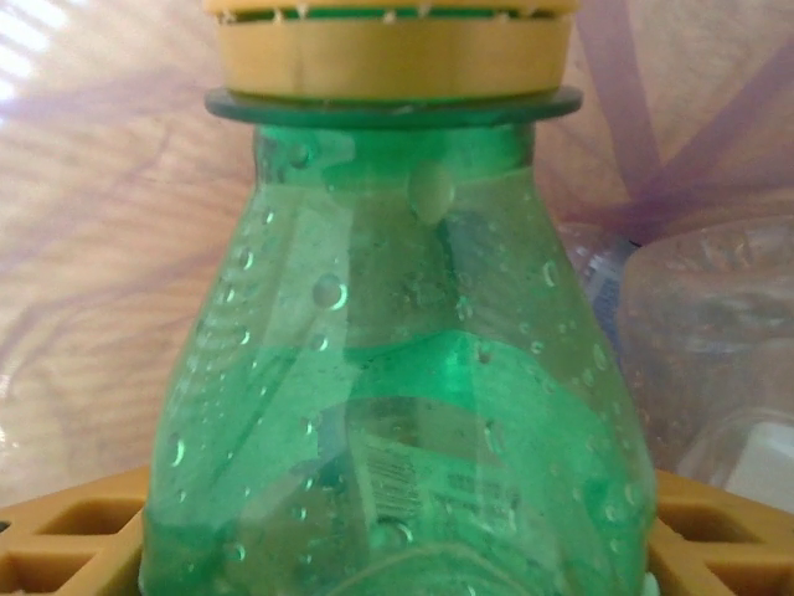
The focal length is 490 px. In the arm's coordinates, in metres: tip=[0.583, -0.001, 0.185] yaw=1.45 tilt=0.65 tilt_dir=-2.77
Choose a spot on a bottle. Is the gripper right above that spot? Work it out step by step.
Bottle: pixel (398, 416)
Where the gripper would land: (397, 471)
Gap right in the picture ≈ 0.012 m
Gap up in the picture ≈ 0.017 m
Picture right, in the arm's axes = (cos(yaw), sin(yaw)) = (cos(1.45), sin(1.45)) = (0.121, 0.993)
Picture up, in the arm's axes = (-sin(yaw), cos(yaw)) = (-0.993, 0.121)
Move = gap right · picture right + gap up · picture up = 0.012 · (0.121, 0.993) + 0.017 · (-0.993, 0.121) = (-0.015, 0.014) m
New position = tip + move = (0.583, -0.001) + (-0.015, 0.014) = (0.568, 0.013) m
Distance to move = √((-0.015)² + 0.014²) = 0.021 m
Lined up (within 0.02 m)? 0.021 ≥ 0.02, so no
